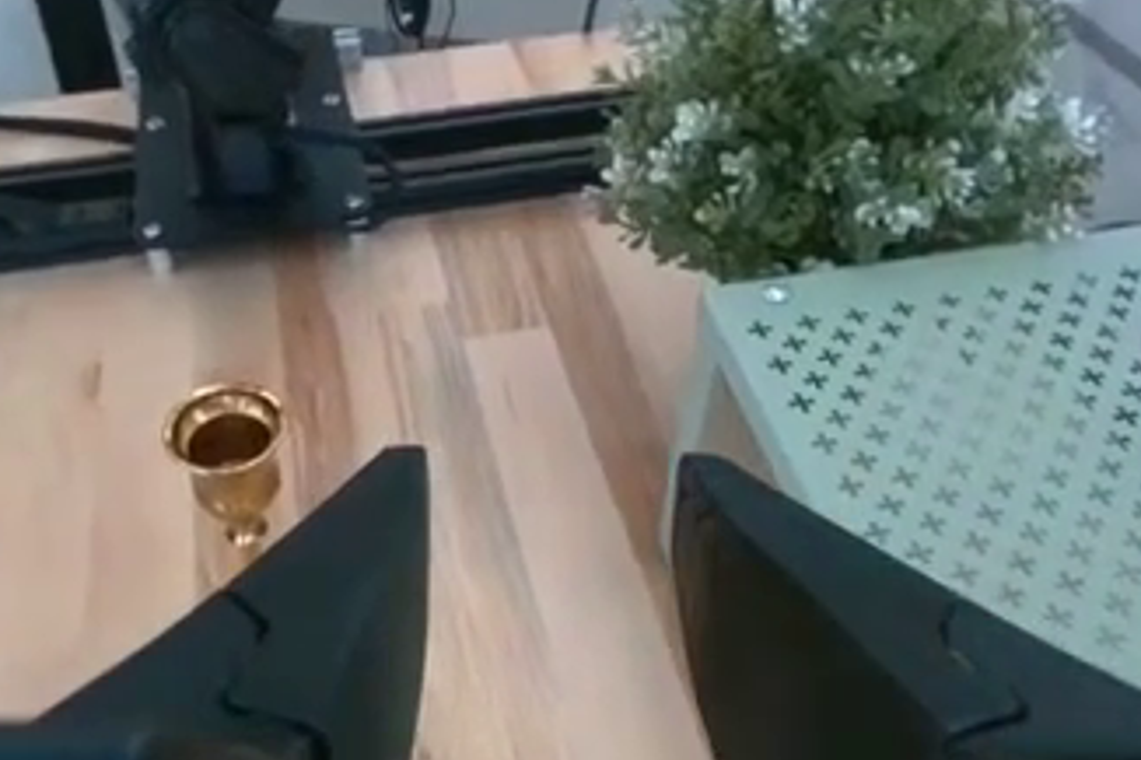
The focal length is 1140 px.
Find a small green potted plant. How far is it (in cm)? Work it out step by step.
Pixel: (852, 127)
Edge pixels: (625, 104), (1066, 44)
Span in the image = sqrt((1066 - 625)**2 + (104 - 44)**2) = 445 px
Physical span ~ 15.2 cm
Depth = focal length * physical span / span in the image = 1140 * 15.2 / 445 = 38.9 cm
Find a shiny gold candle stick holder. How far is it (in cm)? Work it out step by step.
Pixel: (229, 422)
Edge pixels: (225, 387), (225, 530)
Span in the image = 530 - 387 = 143 px
Physical span ~ 3.9 cm
Depth = focal length * physical span / span in the image = 1140 * 3.9 / 143 = 31.1 cm
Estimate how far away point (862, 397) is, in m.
0.331
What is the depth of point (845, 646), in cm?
6.9
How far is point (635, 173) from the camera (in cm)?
42.2
